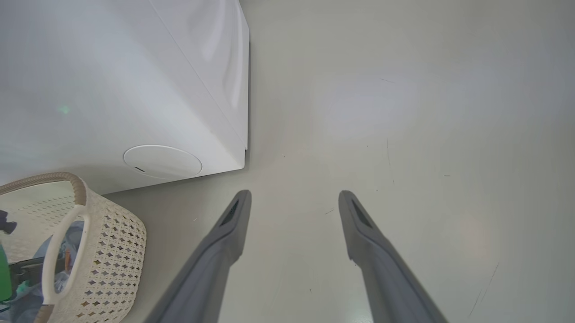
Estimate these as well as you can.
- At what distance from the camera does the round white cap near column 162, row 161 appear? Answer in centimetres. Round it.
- 33 cm
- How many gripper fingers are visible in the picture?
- Two
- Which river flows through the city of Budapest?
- The Danube
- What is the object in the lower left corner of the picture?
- A perforated cream-coloured basket
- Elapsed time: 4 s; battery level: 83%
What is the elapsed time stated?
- The elapsed time is 4 seconds.
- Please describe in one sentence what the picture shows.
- The picture shows two dark gripper fingers above a plain greyish floor, with a white appliance and a perforated basket holding various items on the left.
